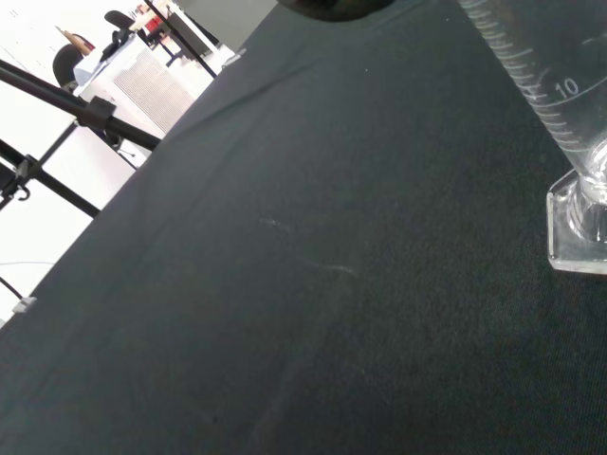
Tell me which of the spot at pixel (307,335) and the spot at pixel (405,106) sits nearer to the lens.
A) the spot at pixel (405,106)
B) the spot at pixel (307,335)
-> B
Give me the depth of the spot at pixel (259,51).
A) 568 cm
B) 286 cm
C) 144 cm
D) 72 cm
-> D
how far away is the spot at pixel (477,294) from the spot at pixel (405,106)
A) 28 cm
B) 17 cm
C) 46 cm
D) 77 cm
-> B
